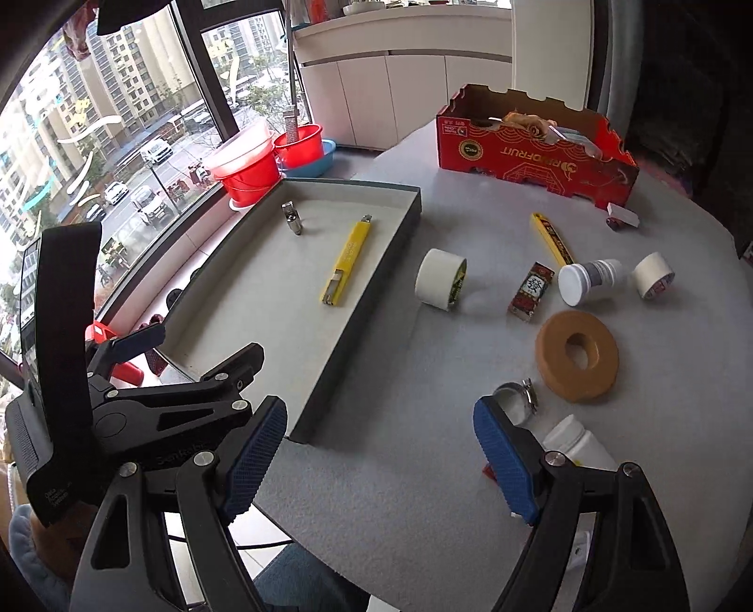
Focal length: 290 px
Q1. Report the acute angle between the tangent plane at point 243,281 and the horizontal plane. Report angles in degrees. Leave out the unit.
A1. 0

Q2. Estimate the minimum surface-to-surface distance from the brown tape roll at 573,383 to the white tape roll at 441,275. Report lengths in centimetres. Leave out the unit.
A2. 7.4

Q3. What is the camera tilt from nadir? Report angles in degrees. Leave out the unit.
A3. 36

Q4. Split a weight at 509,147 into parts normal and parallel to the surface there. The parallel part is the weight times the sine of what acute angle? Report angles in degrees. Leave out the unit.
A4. 88

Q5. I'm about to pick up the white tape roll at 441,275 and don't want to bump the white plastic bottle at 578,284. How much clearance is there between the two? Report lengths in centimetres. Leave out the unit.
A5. 9.6

